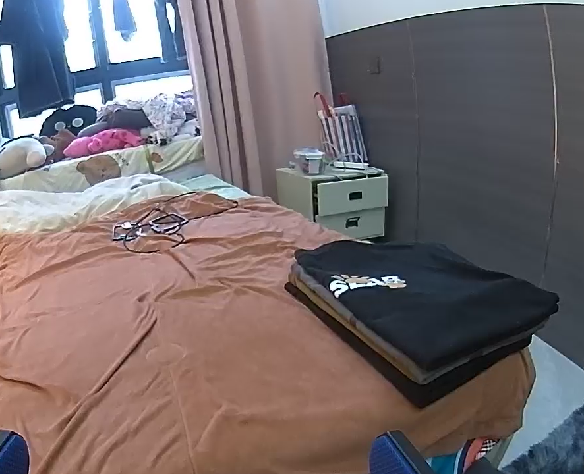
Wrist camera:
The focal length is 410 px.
Question: depth of the point at (173, 386)
[cm]
Answer: approximately 42.4 cm

Question: From where this photo was taken, how far away is the point at (484, 239)? [cm]
Answer: approximately 166.1 cm

Question: How far apart, point to point, are the point at (484, 239) and the point at (232, 350)? [cm]
Answer: approximately 147.7 cm

Question: Camera distance of the point at (533, 324)? [cm]
Answer: approximately 47.9 cm

Question: State how much farther from the camera the point at (539, 377) is than the point at (232, 350). [cm]
Answer: approximately 65.8 cm

Question: Depth reading at the point at (119, 346)? [cm]
Answer: approximately 48.8 cm

Question: is the camera less than 90 cm away from the point at (487, 355)
(Y/N)
Answer: Y

